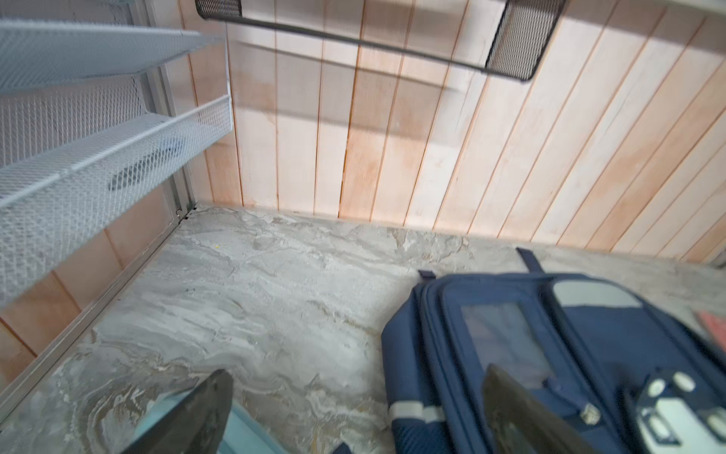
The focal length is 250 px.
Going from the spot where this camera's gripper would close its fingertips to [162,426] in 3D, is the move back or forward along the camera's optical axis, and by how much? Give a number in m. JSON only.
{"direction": "back", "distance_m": 0.027}

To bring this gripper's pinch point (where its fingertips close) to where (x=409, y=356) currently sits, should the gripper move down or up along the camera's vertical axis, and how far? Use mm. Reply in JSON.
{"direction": "down", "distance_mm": 57}

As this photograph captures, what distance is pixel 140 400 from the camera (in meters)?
0.219

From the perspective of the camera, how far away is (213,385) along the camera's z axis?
83 mm

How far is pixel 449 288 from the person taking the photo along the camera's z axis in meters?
0.294

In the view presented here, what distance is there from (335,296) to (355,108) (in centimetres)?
28.2

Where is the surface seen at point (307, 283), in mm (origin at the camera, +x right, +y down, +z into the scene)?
(-67, 64, 347)

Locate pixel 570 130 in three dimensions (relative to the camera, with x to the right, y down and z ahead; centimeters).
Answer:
(37.8, -16.9, 44.7)

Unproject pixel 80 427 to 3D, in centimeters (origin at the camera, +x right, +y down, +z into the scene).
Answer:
(-21.7, 14.3, 19.9)

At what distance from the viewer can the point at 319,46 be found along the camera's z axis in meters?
0.373

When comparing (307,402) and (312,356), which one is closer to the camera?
(307,402)

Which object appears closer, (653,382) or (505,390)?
(505,390)

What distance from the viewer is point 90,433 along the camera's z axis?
0.198m

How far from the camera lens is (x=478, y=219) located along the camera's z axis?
1.751 ft

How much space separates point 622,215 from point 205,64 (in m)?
0.831

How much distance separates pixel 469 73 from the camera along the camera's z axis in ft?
1.304

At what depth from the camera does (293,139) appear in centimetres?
43.8

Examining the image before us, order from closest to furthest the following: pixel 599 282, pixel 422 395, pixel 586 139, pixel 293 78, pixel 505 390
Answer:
1. pixel 505 390
2. pixel 422 395
3. pixel 599 282
4. pixel 293 78
5. pixel 586 139

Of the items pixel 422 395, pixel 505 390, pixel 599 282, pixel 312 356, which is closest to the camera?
pixel 505 390

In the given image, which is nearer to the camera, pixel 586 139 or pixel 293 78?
pixel 293 78

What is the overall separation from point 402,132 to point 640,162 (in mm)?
460

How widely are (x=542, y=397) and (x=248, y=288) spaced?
0.326m

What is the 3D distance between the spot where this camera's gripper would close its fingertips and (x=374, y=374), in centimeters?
19.5

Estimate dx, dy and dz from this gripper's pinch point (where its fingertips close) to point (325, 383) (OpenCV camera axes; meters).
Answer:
(-0.029, 0.089, 0.159)

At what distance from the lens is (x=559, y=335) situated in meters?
0.276

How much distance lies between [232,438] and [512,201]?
0.560m

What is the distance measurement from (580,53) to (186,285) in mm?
641
